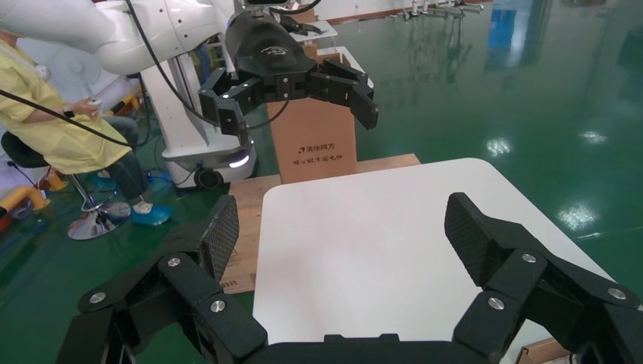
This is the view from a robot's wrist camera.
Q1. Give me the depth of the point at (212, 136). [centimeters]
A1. 160.4 centimeters from the camera.

